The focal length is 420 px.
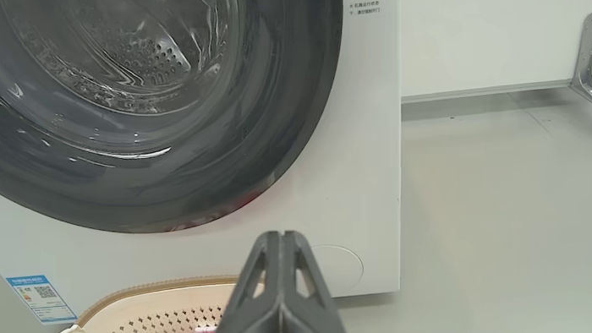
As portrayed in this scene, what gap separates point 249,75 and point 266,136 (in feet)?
0.21

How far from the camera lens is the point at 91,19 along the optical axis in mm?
486

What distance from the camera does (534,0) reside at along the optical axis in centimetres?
99.5

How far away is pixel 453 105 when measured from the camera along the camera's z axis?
1.17 metres

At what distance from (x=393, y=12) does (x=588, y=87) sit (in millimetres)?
893

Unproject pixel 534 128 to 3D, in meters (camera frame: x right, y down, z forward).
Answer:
(0.593, -0.094, 1.054)

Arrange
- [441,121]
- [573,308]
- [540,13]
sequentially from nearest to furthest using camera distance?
[573,308], [540,13], [441,121]

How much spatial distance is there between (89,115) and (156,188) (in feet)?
0.40

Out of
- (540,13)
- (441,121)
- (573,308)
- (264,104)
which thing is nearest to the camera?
(264,104)

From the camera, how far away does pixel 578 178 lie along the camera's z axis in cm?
83.4

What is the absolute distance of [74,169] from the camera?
0.50 m

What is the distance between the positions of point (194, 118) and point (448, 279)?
460mm

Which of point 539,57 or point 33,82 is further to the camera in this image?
point 539,57

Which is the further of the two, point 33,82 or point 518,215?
point 518,215

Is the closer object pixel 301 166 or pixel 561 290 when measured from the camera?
pixel 301 166

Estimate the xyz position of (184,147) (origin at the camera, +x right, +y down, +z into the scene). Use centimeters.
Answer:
(-12.5, -2.0, 48.1)

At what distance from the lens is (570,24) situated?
40.13 inches

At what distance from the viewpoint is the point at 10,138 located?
49.0 cm

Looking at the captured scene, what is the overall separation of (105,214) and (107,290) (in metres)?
0.17

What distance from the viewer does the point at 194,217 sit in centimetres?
49.8

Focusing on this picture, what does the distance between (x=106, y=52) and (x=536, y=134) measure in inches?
37.48

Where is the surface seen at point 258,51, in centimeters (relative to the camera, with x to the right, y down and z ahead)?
(-3.7, -11.2, 43.6)

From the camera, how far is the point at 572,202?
769 millimetres
